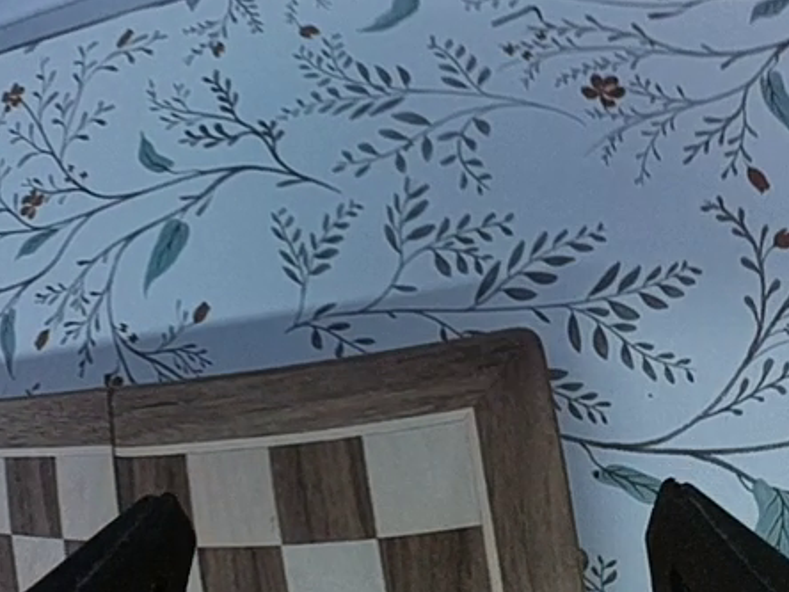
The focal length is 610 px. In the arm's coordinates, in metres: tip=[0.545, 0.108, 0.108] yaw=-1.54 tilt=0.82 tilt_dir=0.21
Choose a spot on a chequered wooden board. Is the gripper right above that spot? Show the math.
Chequered wooden board: at (343, 539)
Spot straight below the gripper: (462, 495)
Error right in the image ≈ -0.034 m
Error up in the image ≈ -0.014 m
Image right, in the arm's axes = (cos(yaw), sin(yaw)) = (cos(-1.54), sin(-1.54)) = (0.031, -1.000)
Image up, in the arm's axes = (-sin(yaw), cos(yaw)) = (1.000, 0.031)
Move = error right × image right + error up × image up = -0.034 × (0.031, -1.000) + (-0.014) × (1.000, 0.031) = (-0.015, 0.034) m
New position = tip + move = (0.545, 0.108) + (-0.015, 0.034) = (0.530, 0.142) m
Distance to move = √((-0.015)² + 0.034²) = 0.037 m
Lined up (within 0.02 m)? 0.037 ≥ 0.02, so no
